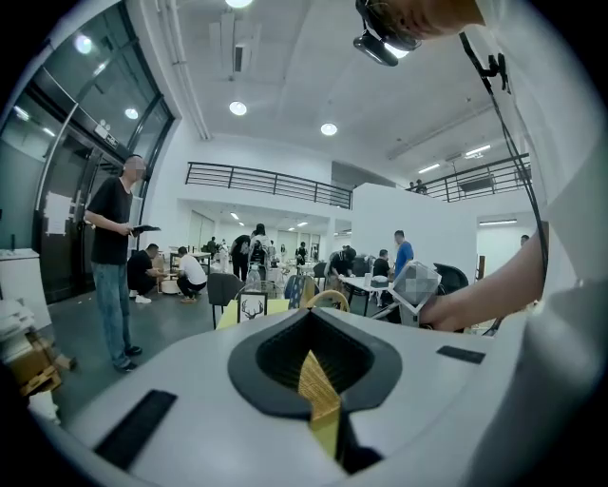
At what distance from the camera does the spot at <310, 121> appear? Answer in metres. Return JSON.
Answer: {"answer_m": 4.01}
Which is closer to where the photo was taken from, the spot at <238, 206> or the spot at <435, 260>? Return JSON.
Answer: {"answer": "spot at <435, 260>"}
Not the pixel distance, the real one: how far is the spot at <293, 234> from the spot at <384, 288>? Answer in metres. Return JSON.
Answer: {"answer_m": 6.02}
Pick the farther one: the spot at <225, 145> or the spot at <293, 234>. Return JSON.
Answer: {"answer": "spot at <293, 234>"}
Camera-wise, the spot at <419, 188> or the spot at <384, 288>, which is closer? Return JSON.
Answer: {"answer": "spot at <384, 288>"}
